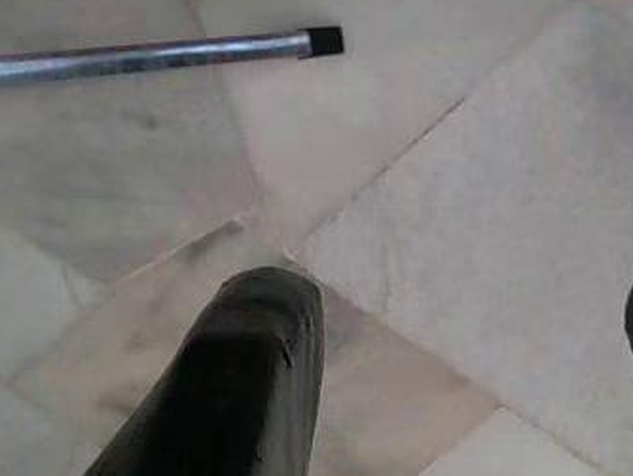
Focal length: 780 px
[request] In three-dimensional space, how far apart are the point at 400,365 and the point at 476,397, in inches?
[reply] Approximately 3 inches.
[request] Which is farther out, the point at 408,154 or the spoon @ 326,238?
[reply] I don't see the spoon anywhere in the frame.
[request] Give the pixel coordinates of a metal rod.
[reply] 59,69
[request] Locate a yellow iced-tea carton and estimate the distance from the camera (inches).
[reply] I can't find the yellow iced-tea carton in this picture.
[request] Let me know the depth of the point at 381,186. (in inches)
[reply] Around 26 inches.
